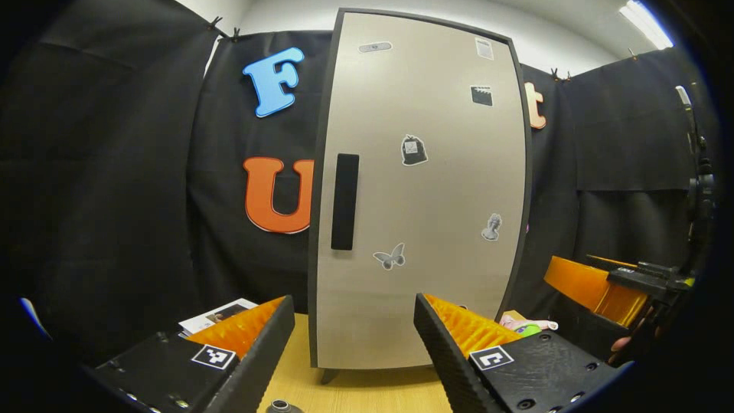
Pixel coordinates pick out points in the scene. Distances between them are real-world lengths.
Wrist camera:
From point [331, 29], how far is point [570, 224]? 1.489 m.
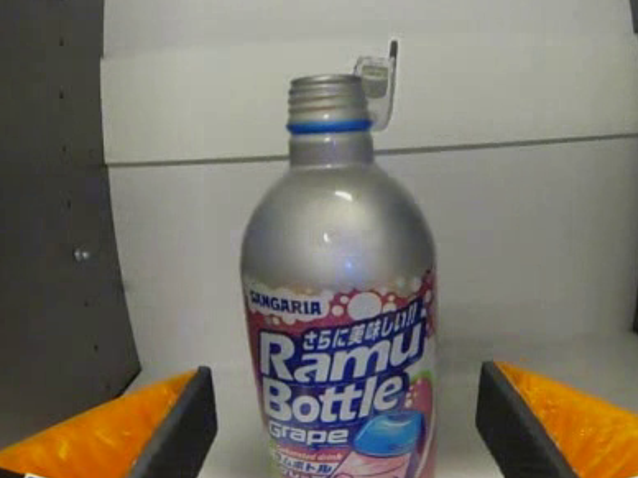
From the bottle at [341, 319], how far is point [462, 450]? 0.153 m.
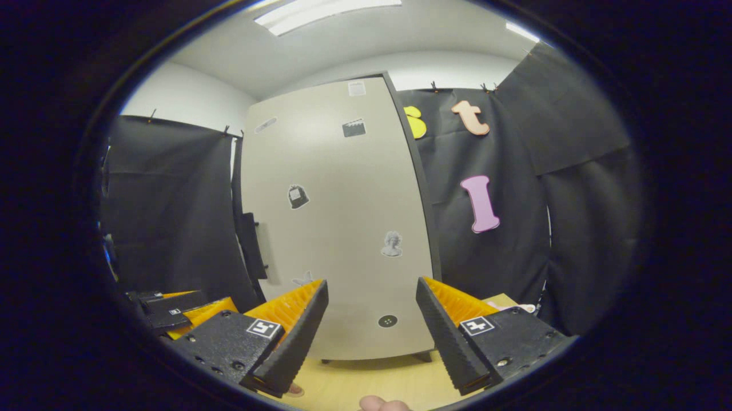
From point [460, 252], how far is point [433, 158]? 0.538 m.
